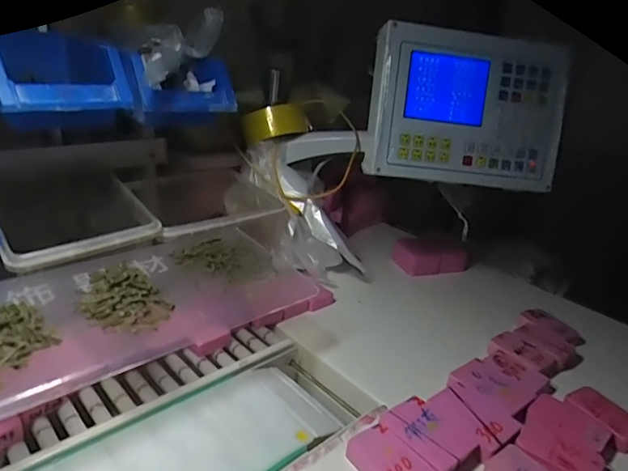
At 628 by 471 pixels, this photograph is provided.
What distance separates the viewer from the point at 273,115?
727 millimetres

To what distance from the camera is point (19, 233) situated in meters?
0.618

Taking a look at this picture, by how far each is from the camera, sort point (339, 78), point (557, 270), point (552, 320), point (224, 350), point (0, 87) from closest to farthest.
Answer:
1. point (0, 87)
2. point (224, 350)
3. point (552, 320)
4. point (557, 270)
5. point (339, 78)

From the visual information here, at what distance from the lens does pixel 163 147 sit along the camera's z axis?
72.2cm

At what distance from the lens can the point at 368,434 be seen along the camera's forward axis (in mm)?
441

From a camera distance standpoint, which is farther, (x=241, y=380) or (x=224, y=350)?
(x=224, y=350)

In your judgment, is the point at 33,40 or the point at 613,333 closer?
the point at 33,40

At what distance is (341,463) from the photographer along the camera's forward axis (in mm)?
433

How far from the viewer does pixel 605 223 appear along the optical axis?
0.588 metres

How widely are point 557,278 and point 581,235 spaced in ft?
0.691

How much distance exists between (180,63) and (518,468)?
573 millimetres

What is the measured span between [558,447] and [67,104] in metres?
0.578

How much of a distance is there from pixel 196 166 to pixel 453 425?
52.3 centimetres

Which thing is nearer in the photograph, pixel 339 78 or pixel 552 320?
pixel 552 320

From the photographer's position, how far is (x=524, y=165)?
623 millimetres

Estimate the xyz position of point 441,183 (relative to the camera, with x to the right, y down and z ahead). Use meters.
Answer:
(0.167, -0.068, 0.616)

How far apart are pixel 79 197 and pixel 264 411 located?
0.402m

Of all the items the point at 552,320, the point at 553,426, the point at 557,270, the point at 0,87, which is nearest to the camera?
the point at 0,87

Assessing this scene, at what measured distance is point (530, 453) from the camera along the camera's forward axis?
44.4 cm

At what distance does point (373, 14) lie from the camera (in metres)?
1.066

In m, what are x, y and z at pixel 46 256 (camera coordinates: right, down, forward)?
(-0.266, 0.021, 0.469)

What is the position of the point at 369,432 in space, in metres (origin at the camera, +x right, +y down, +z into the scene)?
(0.052, 0.185, 0.443)

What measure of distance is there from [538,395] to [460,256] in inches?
13.49
